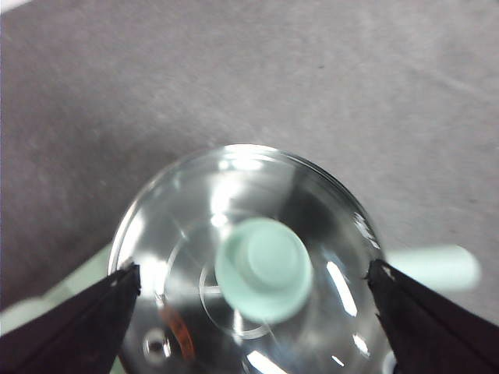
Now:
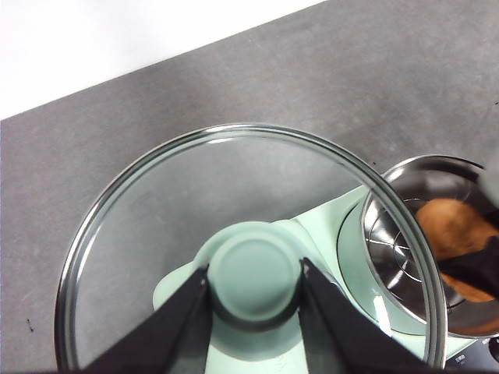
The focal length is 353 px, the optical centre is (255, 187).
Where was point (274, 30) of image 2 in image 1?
[34, 17]
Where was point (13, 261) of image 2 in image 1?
out of view
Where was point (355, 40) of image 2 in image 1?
[147, 16]
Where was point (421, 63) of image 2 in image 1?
[231, 34]
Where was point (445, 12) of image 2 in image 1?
out of view
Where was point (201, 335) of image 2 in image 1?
on the gripper
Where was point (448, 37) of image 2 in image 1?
[259, 0]
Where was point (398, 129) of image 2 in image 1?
[215, 119]
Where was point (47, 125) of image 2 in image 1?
out of view
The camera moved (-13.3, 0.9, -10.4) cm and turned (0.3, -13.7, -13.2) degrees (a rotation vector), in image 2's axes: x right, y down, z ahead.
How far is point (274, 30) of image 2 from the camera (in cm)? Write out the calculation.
Same point in image 1: (34, 17)
Lens distortion: small
With the camera's turn undone = (34, 17) rotated by (-0.3, 13.7, 13.2) degrees = (176, 3)
Shift in x = 176 - 274 = -98 px
Pixels from centre = 176 - 255 = -79 px
Depth = (focal length × move right - pixels from centre × move ahead) / shift = (353 × (-13.3) - (-79) × (-10.4)) / (-98) = (-4694.9 - 821.6) / (-98) = -5516.5 / (-98) = 56.3 cm
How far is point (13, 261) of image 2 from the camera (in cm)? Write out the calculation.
Same point in image 1: out of view, so can't triangulate
Estimated depth ≈ 41.7 cm
